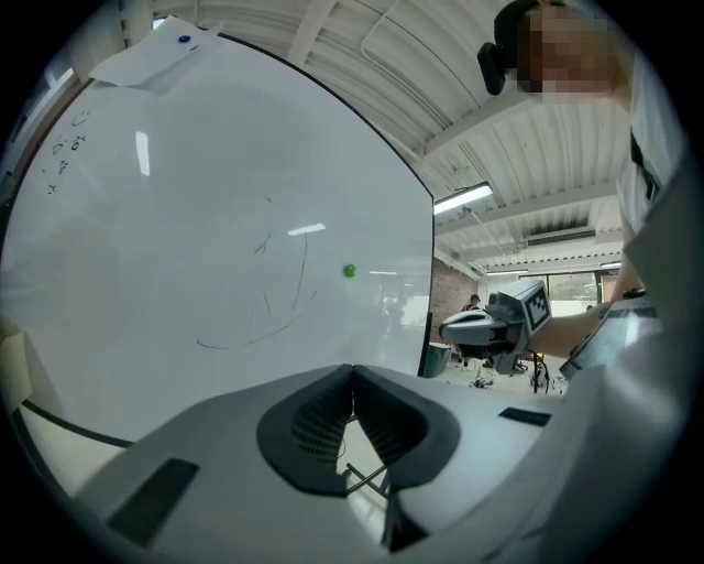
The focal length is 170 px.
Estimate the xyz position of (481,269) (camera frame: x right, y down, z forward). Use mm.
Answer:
(4161, -346, 4555)

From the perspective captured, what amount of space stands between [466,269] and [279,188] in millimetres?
5708

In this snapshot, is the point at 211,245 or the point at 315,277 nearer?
the point at 211,245

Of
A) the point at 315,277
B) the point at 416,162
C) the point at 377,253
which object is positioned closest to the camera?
the point at 315,277

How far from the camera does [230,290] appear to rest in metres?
0.223

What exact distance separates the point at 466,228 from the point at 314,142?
3449 mm

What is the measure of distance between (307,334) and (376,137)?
64.5cm

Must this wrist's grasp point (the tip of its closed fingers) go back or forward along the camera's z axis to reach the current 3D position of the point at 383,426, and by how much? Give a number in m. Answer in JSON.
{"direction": "back", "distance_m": 0.042}

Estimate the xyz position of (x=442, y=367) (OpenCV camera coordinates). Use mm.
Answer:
(1866, 1803, 2940)

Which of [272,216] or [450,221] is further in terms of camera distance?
[450,221]

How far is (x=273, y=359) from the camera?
267 mm

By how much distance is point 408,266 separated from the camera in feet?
1.894

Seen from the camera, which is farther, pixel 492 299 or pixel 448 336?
pixel 492 299

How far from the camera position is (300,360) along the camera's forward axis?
304mm

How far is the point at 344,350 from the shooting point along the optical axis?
38.2cm

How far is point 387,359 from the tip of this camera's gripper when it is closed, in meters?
0.455

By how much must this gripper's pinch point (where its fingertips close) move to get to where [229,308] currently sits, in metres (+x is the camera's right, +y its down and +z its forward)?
(-0.199, -0.008, 0.112)

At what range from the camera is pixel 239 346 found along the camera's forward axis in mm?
229

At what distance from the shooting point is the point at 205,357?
7.50 inches

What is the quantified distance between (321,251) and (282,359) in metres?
0.226

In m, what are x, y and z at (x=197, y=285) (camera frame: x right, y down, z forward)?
(-0.225, 0.008, 0.189)

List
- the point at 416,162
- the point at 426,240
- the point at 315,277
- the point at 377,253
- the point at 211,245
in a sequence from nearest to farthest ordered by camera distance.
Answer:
1. the point at 211,245
2. the point at 315,277
3. the point at 377,253
4. the point at 426,240
5. the point at 416,162

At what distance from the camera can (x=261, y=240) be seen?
0.255 metres

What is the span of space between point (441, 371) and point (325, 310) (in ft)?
12.002

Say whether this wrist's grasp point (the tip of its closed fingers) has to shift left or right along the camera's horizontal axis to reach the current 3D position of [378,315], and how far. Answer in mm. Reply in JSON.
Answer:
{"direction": "right", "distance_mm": 69}

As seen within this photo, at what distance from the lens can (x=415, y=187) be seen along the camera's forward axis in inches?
24.88

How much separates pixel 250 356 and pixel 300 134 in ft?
1.502
